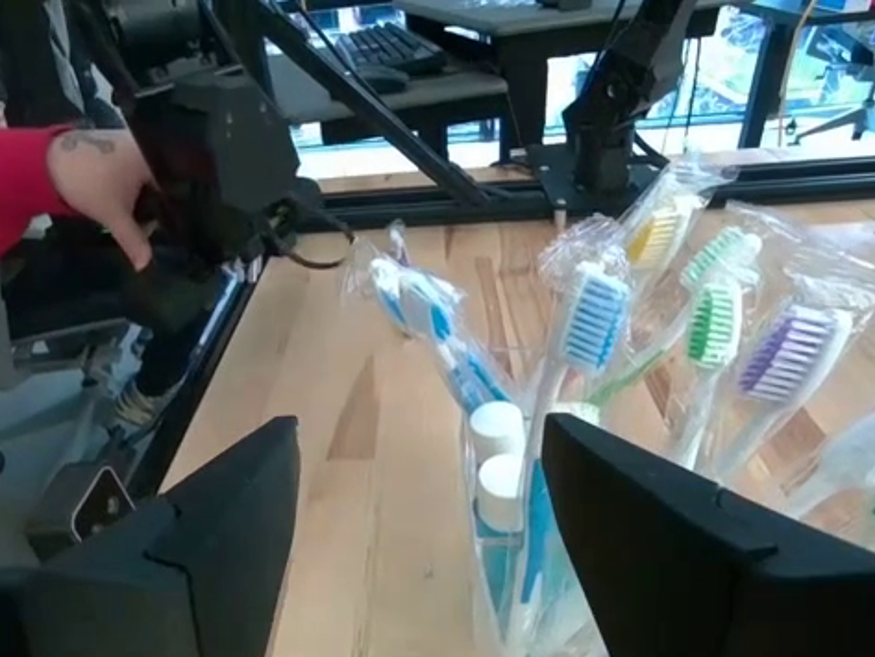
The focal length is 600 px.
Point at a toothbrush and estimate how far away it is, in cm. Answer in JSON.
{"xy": [803, 341], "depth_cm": 15.7}
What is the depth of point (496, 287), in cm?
53.9
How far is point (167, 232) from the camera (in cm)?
32.3
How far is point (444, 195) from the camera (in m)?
0.689
